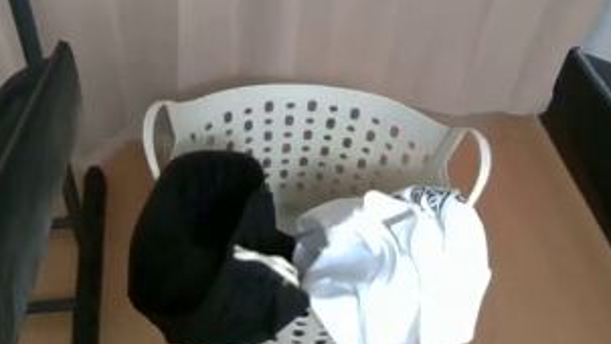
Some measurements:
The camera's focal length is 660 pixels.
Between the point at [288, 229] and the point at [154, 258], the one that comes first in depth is the point at [154, 258].
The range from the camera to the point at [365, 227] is 3 feet.
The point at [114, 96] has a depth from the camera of 4 feet.
